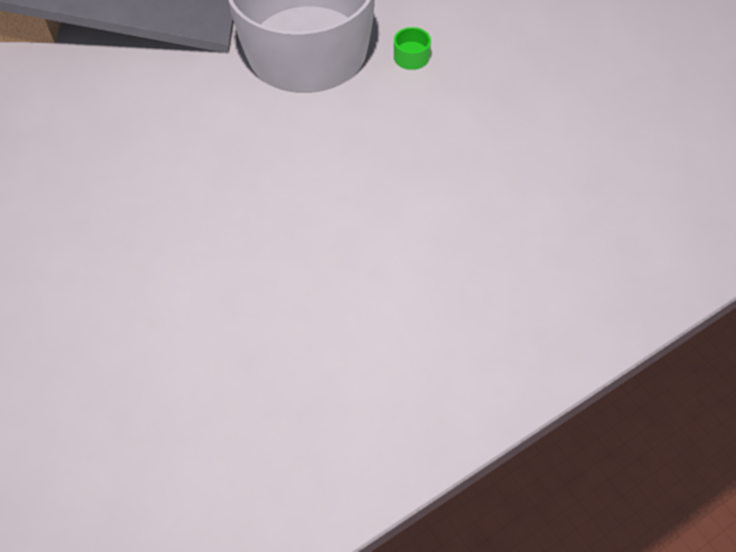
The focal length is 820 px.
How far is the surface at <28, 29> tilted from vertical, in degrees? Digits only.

0

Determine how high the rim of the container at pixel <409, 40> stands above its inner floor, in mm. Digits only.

17

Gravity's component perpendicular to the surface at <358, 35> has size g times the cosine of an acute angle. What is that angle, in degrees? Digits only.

85

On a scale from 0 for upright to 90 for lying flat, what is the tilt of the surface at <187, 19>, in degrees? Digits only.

76

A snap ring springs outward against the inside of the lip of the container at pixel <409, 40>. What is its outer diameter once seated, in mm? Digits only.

32

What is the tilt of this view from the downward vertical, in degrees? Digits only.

31

